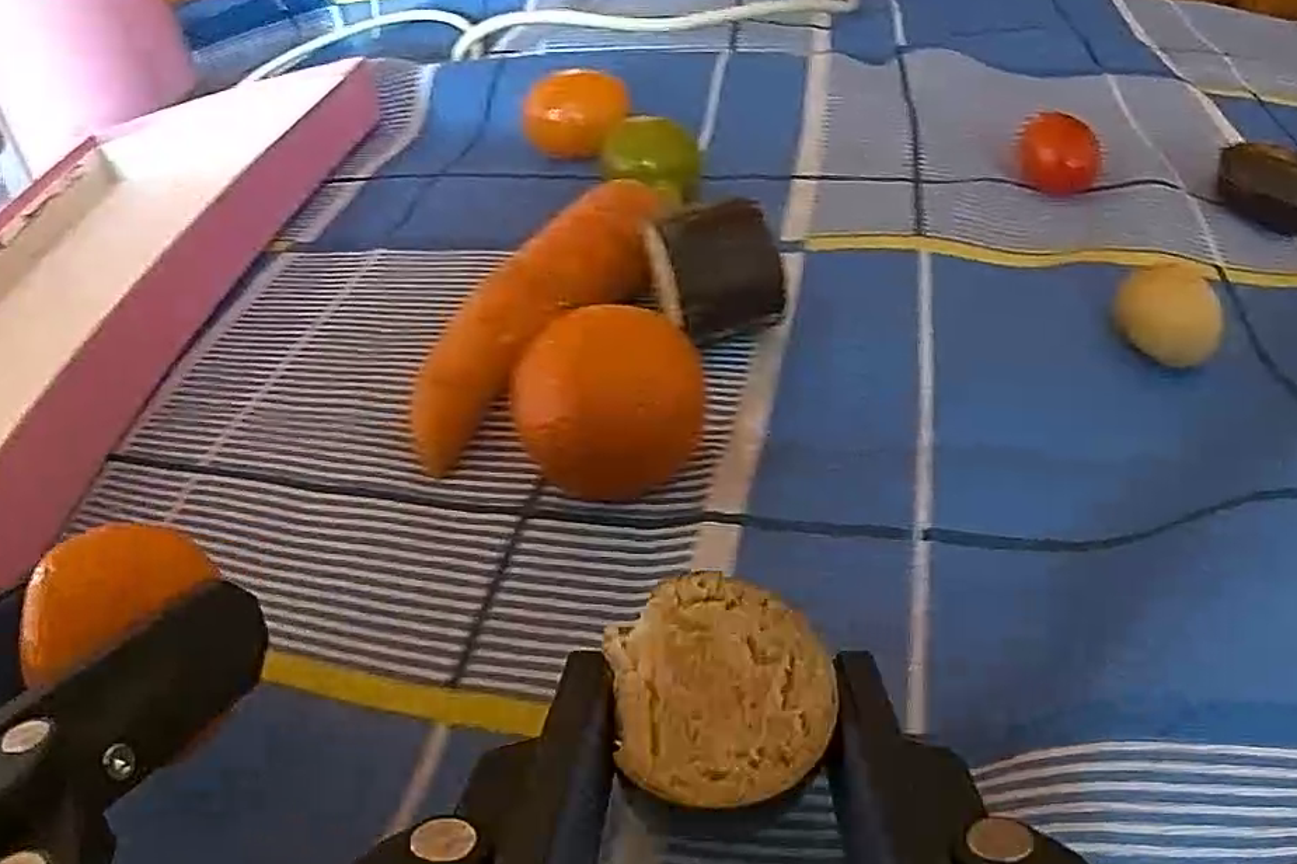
> After exchanging the positions of the green fruit at (654, 152) and the orange at (607, 393), would the camera see the orange at (607, 393) as the more distant of the two?
A) yes
B) no
A
> Sweeping the green fruit at (654, 152) farther from the pale round fruit at (1168, 310): fingers go on which side of the green fruit at (654, 152), left or right, in the camera view?
A) left
B) right
B
> After img = np.fliplr(img), which side of the orange at (607, 393) is the pale round fruit at (1168, 310) on, left or right?
A) left
B) right
A
> With y growing downward, would a filter keeping objects whose y is greater than the y of the orange at (607, 393) keep the carrot?
A) yes
B) no
B
> Trimming the image upward from its lower edge, which of the carrot or the orange at (607, 393) is the first to be trimmed off?
A) the orange
B) the carrot
A
